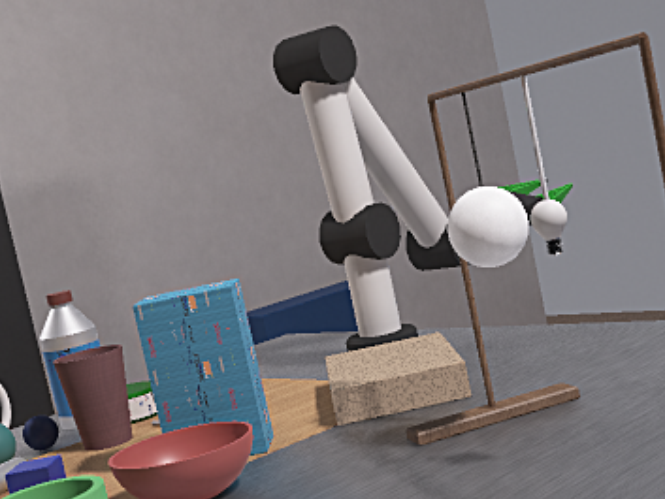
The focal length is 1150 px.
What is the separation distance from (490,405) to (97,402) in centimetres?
45.0

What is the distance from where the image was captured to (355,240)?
1372 mm

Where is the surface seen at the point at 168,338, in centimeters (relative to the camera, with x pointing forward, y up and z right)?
(107.4, -8.2, -15.2)

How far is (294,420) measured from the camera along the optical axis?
3.898 feet

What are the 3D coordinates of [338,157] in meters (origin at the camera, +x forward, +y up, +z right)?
(1.370, 0.110, 0.007)

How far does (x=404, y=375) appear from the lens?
44.21 inches

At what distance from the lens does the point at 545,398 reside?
3.358 ft

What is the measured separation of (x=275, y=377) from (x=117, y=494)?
433 millimetres

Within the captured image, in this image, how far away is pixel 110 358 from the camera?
1.242 m

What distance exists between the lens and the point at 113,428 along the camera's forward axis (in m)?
1.248

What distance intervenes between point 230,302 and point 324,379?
339mm

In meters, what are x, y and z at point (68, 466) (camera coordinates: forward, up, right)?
(1.205, -0.226, -0.275)

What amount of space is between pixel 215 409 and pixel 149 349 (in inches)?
3.28

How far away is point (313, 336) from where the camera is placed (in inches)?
68.07

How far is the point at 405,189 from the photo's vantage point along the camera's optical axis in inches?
58.17

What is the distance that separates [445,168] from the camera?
1.004 meters
